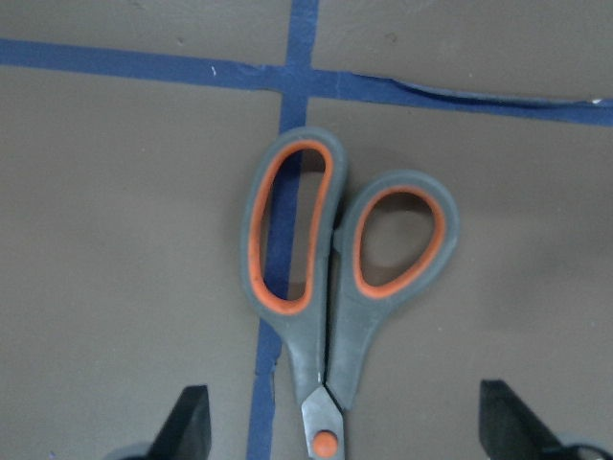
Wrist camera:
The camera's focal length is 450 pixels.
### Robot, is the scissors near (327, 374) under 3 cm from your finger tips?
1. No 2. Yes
2. Yes

